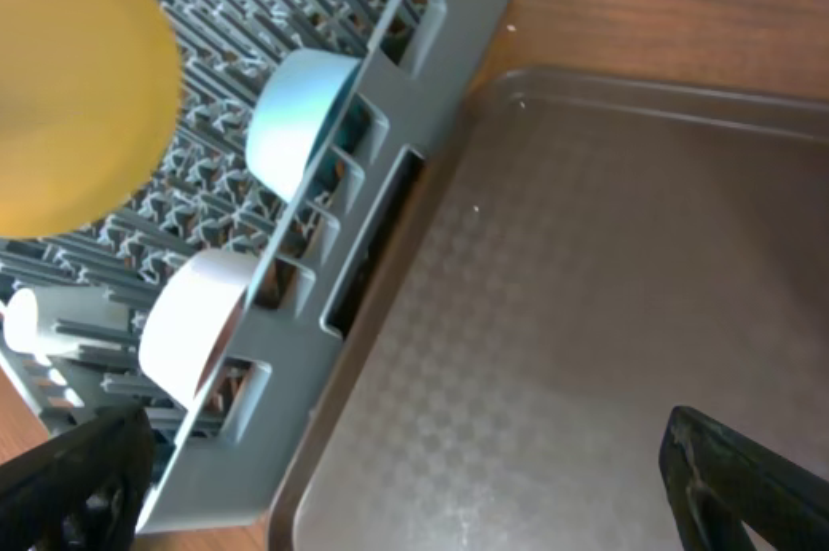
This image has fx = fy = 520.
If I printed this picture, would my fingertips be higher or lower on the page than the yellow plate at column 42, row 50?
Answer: Lower.
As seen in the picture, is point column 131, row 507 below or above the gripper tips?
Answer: Below.
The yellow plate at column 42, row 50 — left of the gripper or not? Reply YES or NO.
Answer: YES.
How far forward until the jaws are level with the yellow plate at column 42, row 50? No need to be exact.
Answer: 8 in.
